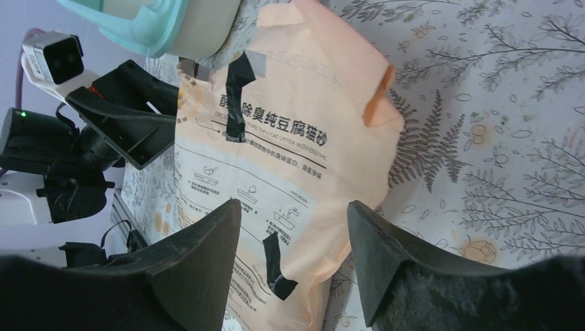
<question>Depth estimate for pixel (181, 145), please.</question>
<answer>Around 290 millimeters</answer>
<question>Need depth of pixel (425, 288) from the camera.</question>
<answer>Around 60 millimeters</answer>
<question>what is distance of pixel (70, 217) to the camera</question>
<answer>Around 399 millimeters</answer>
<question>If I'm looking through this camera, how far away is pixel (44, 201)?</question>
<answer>Around 372 millimeters</answer>
